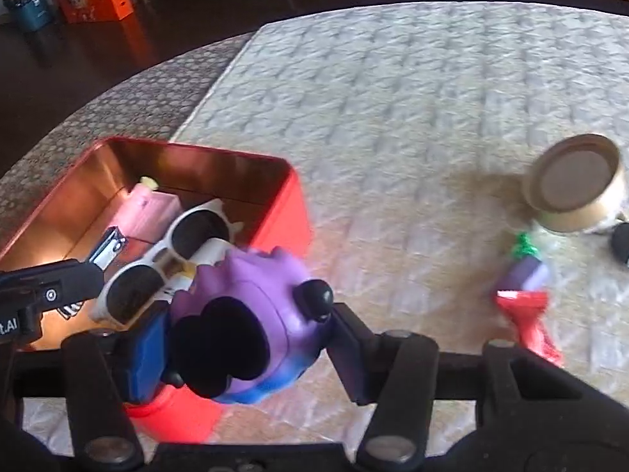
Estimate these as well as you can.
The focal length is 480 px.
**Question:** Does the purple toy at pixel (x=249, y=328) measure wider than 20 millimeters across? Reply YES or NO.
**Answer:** YES

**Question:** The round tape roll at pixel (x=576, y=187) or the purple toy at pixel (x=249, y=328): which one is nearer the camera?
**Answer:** In the depth comparison of the round tape roll at pixel (x=576, y=187) and the purple toy at pixel (x=249, y=328), the closer one is the purple toy.

